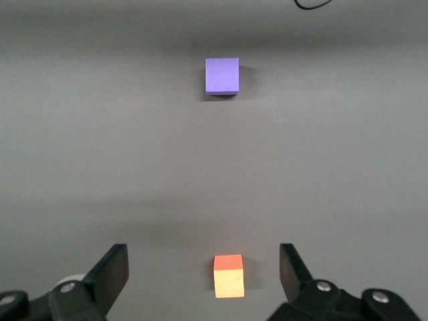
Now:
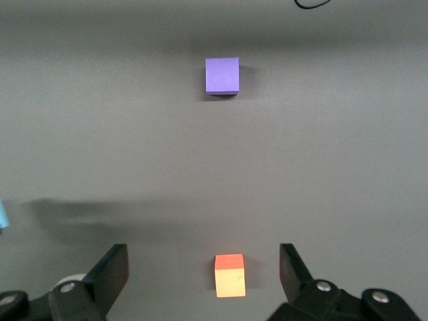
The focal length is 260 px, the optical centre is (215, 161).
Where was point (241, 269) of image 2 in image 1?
[240, 270]
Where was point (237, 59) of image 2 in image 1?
[237, 59]
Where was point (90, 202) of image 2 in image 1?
[89, 202]
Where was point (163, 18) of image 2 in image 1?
[163, 18]
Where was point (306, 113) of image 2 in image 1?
[306, 113]
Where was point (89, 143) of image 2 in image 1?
[88, 143]
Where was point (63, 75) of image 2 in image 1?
[62, 75]
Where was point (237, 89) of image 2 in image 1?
[237, 89]
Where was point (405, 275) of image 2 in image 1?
[404, 275]
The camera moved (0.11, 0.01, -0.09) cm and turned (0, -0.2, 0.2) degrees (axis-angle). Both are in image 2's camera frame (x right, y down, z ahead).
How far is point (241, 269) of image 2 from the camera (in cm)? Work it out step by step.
Match in image 1: (240, 270)
Lens distortion: small
Corrected for the turn = (240, 270) rotated by (0, 0.2, -0.2) degrees = (241, 270)
Parallax in y = 270 - 269 = 1 px, too small to triangulate
Estimated depth ≈ 52.5 cm
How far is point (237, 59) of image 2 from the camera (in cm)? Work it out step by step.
Match in image 1: (237, 59)
Lens distortion: small
Corrected for the turn = (237, 59) rotated by (0, 0.2, -0.2) degrees = (238, 59)
Parallax in x = 238 - 237 = 1 px, too small to triangulate
Estimated depth ≈ 47.1 cm
